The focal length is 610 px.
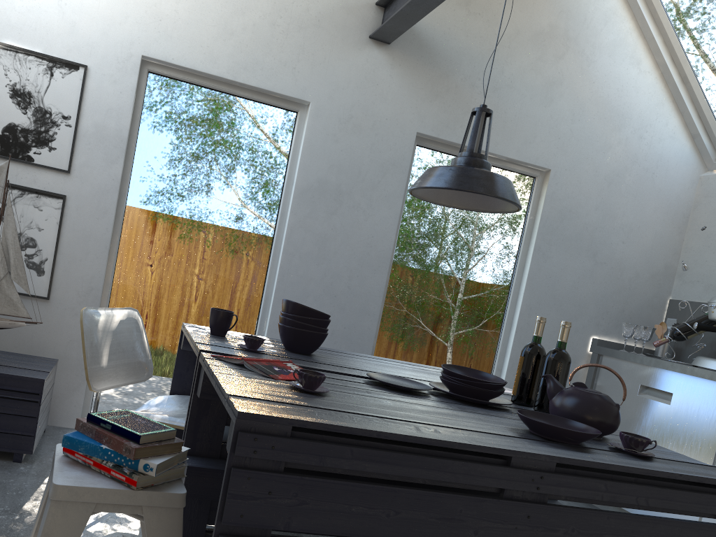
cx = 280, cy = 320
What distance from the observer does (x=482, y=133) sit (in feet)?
7.82

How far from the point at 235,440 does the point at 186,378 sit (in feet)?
5.16

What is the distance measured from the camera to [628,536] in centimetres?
158

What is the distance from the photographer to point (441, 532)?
145 cm

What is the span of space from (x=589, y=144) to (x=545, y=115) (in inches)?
15.3

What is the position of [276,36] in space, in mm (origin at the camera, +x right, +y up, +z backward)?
(-17, 1628, -3506)

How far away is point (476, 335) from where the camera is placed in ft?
13.5

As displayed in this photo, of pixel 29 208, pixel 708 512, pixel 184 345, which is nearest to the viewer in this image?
pixel 708 512

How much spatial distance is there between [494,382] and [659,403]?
2.20m

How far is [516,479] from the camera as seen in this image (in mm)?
1479

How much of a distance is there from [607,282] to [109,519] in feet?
11.8

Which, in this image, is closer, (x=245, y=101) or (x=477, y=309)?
(x=245, y=101)

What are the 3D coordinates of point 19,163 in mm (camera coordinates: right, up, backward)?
(-1396, 839, -3273)

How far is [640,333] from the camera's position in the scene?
13.1 ft

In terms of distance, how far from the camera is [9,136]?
10.6 feet

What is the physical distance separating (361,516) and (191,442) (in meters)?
0.83

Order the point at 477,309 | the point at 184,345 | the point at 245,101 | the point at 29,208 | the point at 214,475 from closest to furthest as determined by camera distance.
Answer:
the point at 214,475
the point at 184,345
the point at 29,208
the point at 245,101
the point at 477,309

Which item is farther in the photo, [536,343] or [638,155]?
[638,155]

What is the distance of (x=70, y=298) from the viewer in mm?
3413

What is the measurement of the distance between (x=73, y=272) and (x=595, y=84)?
3527 millimetres

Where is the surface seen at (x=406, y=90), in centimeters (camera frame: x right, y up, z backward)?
(77, 140, -372)

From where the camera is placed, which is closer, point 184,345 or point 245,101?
point 184,345

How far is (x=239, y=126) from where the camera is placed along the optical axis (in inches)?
142
